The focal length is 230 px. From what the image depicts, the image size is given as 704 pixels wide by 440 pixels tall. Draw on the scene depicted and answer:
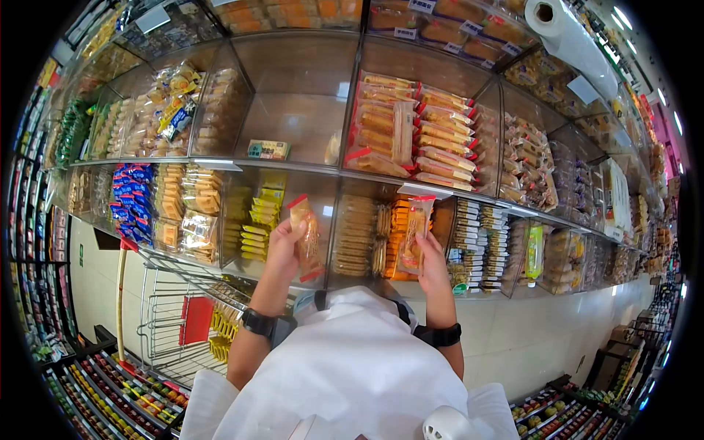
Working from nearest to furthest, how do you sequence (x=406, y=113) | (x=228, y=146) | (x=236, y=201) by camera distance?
(x=406, y=113)
(x=228, y=146)
(x=236, y=201)

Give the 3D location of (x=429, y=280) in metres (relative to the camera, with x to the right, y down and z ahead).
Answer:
(0.137, 0.096, 0.367)

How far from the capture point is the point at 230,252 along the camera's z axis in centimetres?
62.9

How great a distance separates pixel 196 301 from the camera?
2.223 feet

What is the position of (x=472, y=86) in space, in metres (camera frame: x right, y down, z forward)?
(0.311, -0.353, 0.435)

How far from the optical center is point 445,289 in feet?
1.149

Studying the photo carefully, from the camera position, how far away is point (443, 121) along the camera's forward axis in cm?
43.5

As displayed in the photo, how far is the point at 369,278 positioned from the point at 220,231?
45.3 centimetres

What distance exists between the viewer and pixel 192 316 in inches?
26.15

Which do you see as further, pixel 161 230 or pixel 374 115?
pixel 161 230

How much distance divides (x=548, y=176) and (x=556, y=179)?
0.150ft

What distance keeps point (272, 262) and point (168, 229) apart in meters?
0.462

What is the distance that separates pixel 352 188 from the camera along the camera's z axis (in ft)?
2.292

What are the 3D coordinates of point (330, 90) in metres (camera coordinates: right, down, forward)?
(-0.049, -0.339, 0.496)

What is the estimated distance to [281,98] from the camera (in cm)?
55.1

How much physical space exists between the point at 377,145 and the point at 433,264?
0.926ft

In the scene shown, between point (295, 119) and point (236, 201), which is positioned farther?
point (236, 201)

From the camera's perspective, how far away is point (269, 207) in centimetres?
68.7

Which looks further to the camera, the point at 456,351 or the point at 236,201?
the point at 236,201

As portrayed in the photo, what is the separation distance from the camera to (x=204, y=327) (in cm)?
73.0

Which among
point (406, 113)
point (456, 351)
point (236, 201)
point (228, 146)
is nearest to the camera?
point (456, 351)

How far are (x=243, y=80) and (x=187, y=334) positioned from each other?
907 mm

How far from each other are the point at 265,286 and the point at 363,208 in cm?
42.4
